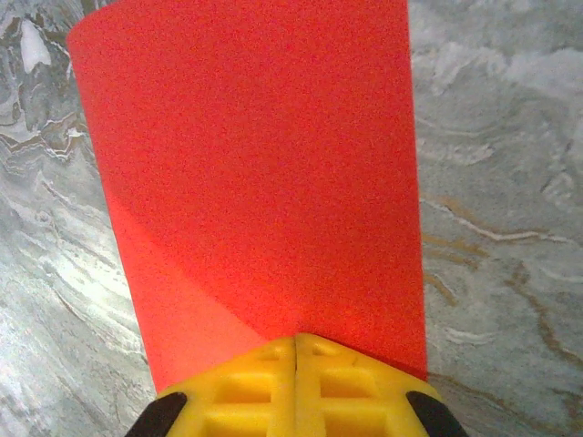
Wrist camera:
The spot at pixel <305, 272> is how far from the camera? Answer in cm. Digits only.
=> 8.7
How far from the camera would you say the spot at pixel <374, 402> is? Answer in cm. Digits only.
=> 6.0
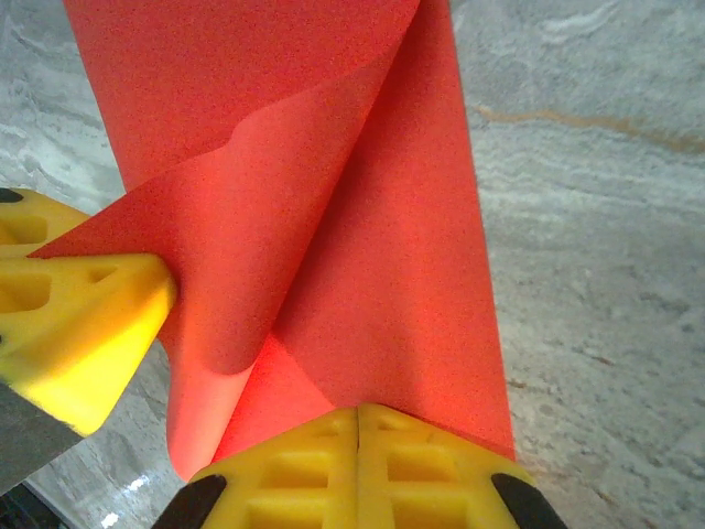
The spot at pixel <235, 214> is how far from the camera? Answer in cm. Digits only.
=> 8.4
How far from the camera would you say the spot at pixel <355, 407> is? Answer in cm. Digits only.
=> 9.1
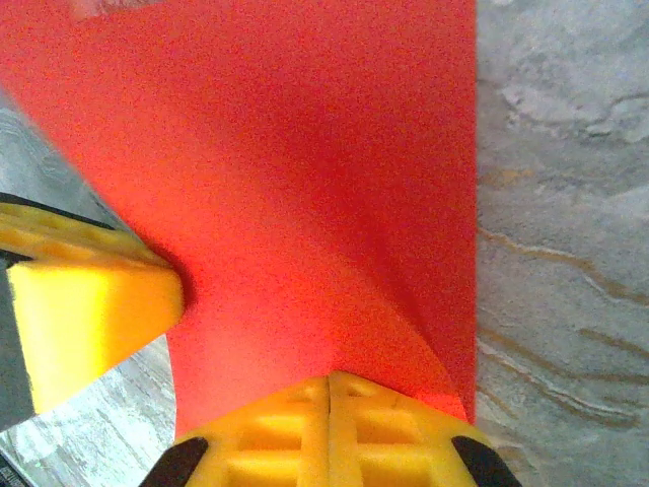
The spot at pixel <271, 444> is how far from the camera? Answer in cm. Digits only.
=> 7.2
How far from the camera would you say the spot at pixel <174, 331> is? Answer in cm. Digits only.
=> 12.5
